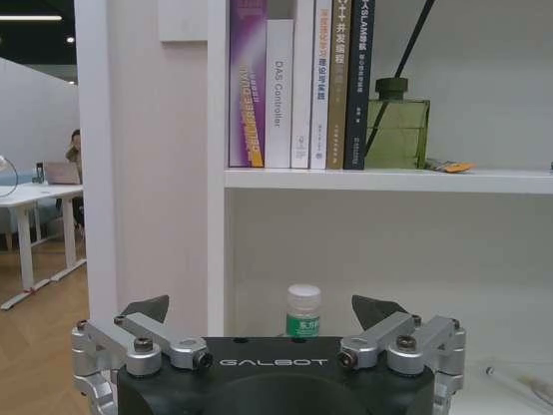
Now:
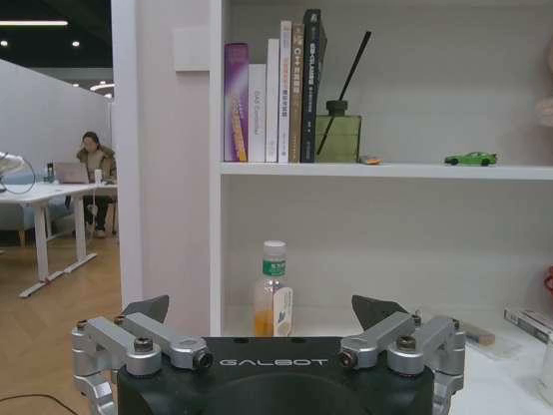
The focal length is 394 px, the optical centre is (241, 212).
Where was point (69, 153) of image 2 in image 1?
[59, 152]
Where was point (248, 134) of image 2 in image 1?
[264, 126]
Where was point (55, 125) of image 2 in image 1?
[47, 123]
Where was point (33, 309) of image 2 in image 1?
[14, 324]
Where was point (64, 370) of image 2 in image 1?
[42, 399]
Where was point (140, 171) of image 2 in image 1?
[114, 177]
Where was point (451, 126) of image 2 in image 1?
[538, 118]
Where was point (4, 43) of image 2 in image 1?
out of view
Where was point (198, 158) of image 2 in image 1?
[192, 160]
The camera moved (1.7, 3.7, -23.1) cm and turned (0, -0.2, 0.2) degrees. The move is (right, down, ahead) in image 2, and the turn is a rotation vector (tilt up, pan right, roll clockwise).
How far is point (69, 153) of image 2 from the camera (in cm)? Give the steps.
Match in image 1: (59, 152)
Lens distortion: small
Without the rotation = (59, 152) rotated by (0, 0.2, -0.2) degrees = (60, 153)
Shift in x = 60 - 69 = -9 px, too small to triangulate
Depth ≈ 543.2 cm
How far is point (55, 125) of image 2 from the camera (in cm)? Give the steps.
Match in image 1: (47, 123)
Lens distortion: small
Without the rotation = (47, 123) rotated by (0, 0.2, -0.2) degrees = (48, 124)
Shift in x = 48 - 55 = -7 px, too small to triangulate
Depth ≈ 518.4 cm
